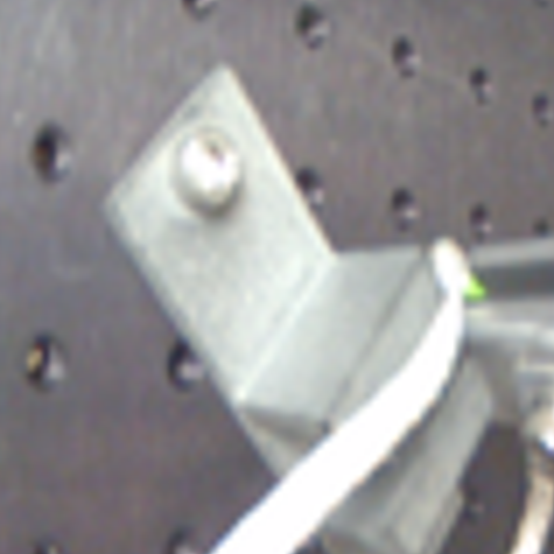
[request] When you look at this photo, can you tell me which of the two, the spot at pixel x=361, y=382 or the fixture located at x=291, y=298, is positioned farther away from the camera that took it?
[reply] The fixture located at x=291, y=298
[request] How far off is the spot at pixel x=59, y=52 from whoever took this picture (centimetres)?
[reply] 10.8 centimetres
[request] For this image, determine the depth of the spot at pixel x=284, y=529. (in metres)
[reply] 0.090 metres
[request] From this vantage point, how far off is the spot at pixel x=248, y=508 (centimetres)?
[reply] 12.5 centimetres
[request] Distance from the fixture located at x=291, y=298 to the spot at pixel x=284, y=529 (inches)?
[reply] 1.7 inches
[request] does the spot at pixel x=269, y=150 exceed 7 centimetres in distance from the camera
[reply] Yes
